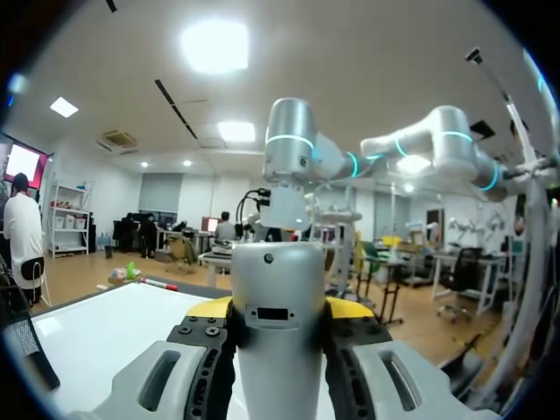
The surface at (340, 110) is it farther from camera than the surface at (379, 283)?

Nope

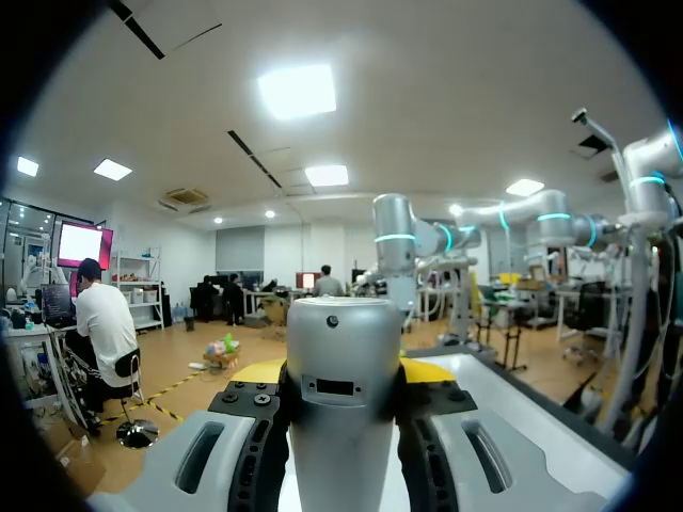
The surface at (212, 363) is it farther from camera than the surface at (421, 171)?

Nope

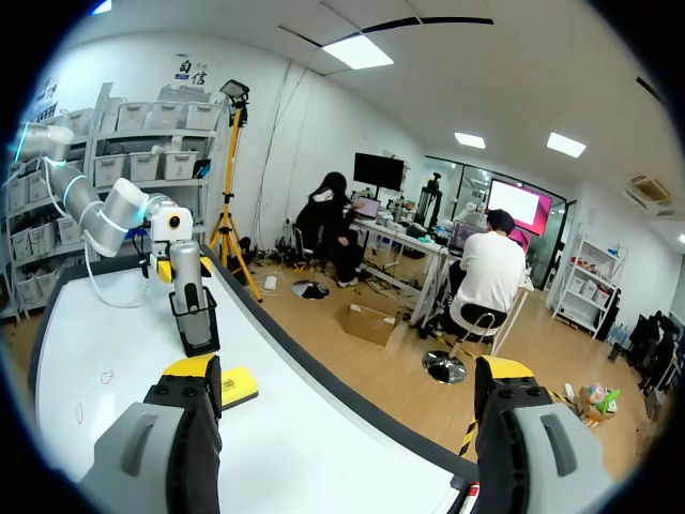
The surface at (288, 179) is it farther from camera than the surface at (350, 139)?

Nope

